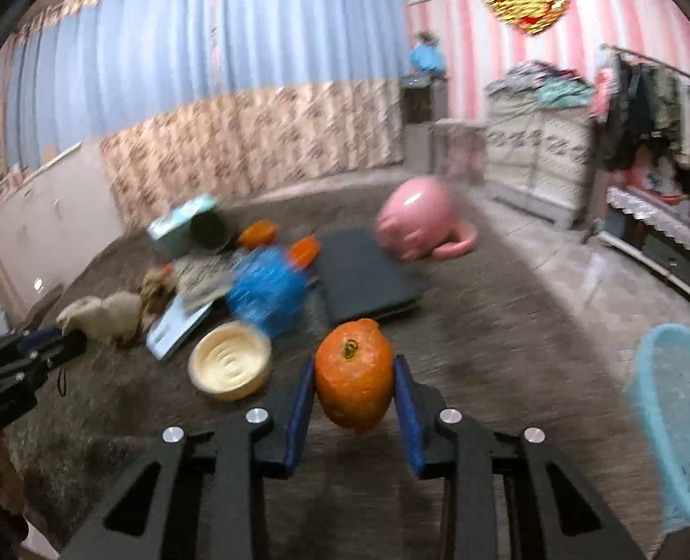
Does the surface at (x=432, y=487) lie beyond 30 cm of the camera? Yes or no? No
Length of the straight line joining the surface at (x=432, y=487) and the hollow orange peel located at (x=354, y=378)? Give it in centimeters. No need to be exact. 9 cm
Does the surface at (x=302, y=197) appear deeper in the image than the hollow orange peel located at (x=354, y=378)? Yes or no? Yes
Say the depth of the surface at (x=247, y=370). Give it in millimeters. 189 mm
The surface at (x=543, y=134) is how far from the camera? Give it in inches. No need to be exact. 51 in
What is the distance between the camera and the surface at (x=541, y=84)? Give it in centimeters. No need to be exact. 117 cm
